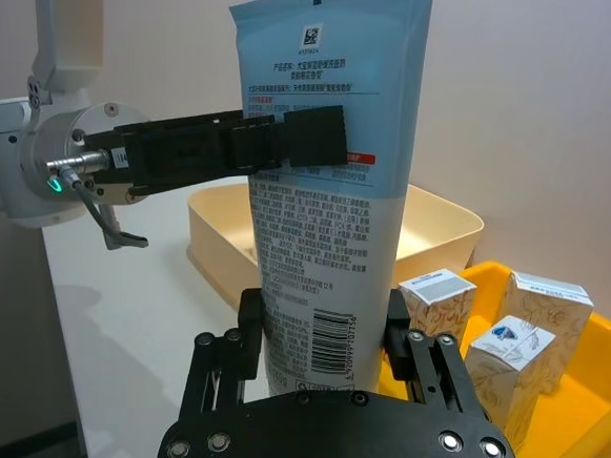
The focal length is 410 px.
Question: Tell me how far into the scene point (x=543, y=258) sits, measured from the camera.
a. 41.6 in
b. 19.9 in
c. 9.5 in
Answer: b

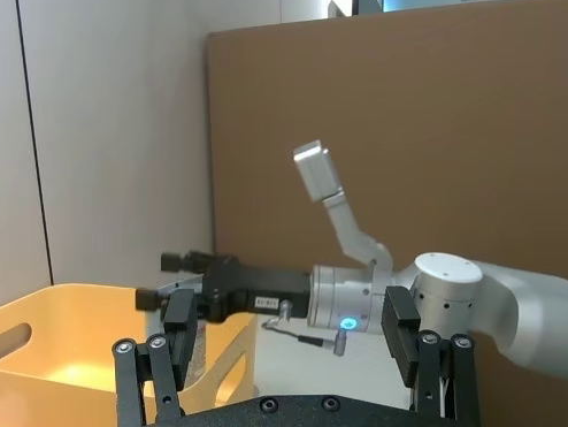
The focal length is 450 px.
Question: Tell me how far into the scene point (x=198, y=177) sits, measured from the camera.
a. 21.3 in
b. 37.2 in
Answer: b

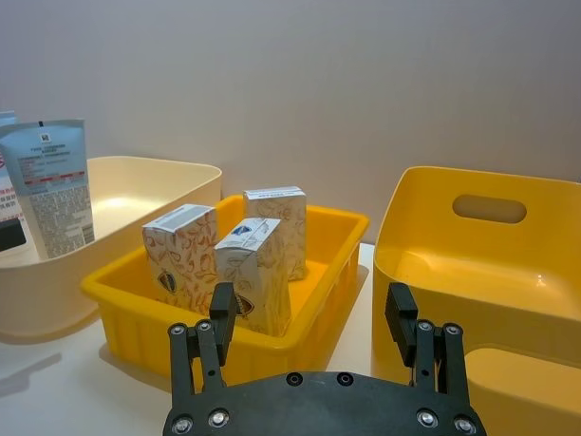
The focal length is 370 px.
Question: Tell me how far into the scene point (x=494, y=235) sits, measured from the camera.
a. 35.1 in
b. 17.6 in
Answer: b

